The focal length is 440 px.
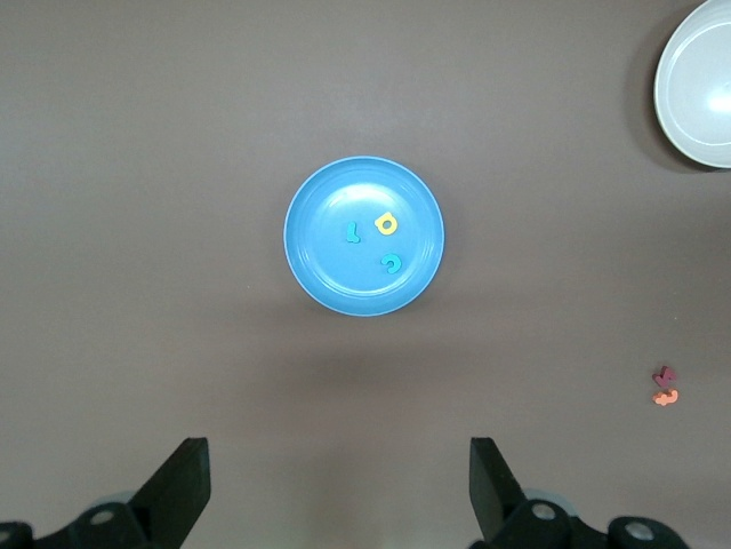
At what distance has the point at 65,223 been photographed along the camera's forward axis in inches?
22.32

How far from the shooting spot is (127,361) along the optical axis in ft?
1.970

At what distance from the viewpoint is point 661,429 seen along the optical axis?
61.7 cm

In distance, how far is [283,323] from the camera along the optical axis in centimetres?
59.0

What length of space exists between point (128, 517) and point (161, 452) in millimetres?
603

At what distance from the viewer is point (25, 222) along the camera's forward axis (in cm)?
56.7

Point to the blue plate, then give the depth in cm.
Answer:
(342, 280), 57.2 cm

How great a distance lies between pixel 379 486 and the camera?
2.076 feet

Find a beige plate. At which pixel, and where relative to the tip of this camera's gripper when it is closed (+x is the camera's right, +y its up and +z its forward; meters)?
(697, 87), offset (0.408, 0.295, 0.368)

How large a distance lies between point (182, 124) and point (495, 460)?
0.552 m

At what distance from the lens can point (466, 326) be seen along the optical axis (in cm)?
59.1

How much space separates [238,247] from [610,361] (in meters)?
0.523

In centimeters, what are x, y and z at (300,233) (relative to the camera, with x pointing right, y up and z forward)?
(-8.5, 5.7, 55.6)

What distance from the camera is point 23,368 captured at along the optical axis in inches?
23.71

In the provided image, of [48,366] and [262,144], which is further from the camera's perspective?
[48,366]

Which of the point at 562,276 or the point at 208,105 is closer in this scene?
the point at 208,105

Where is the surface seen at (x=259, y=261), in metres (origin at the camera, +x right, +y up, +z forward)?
(-0.142, 0.024, 0.576)

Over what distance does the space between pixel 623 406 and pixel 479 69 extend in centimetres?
49.0

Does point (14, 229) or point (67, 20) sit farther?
point (14, 229)
